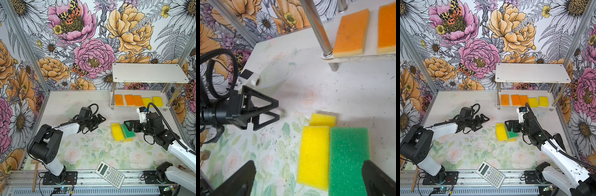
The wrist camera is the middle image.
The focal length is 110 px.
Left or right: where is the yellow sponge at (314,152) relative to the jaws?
Right.
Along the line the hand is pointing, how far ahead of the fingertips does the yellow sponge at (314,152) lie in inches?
4.2 in.
